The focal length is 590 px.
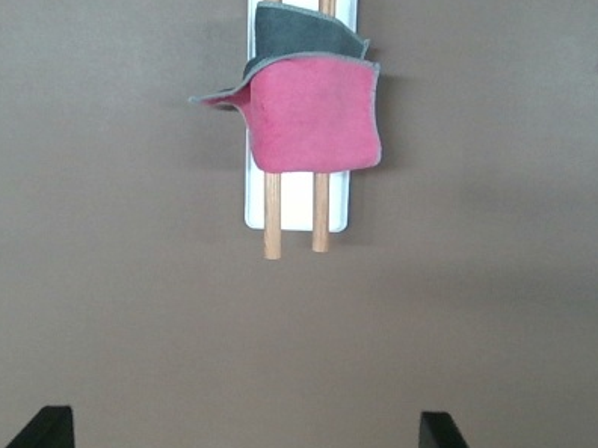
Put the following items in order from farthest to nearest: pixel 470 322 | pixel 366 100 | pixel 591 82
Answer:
pixel 470 322 → pixel 591 82 → pixel 366 100

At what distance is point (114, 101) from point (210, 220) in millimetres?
159

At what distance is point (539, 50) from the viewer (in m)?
0.572

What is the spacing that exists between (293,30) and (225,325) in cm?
32.8

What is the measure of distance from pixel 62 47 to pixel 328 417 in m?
0.488

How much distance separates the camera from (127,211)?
2.045 feet

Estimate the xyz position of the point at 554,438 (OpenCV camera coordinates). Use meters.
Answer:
(0.280, 0.235, 0.644)

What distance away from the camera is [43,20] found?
590mm

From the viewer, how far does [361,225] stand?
2.010 feet

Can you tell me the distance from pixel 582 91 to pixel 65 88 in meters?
0.521

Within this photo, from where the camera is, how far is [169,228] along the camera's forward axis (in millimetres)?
624

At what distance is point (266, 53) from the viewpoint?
46.4 cm

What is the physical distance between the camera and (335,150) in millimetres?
490

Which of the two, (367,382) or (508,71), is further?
(367,382)

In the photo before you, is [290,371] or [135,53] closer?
[135,53]

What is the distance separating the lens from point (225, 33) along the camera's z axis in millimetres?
584

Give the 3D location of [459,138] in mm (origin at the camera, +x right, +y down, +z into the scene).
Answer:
(162, -87, 591)

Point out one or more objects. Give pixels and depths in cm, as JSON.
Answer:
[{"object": "cloth", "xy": [314, 112], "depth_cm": 47.7}]
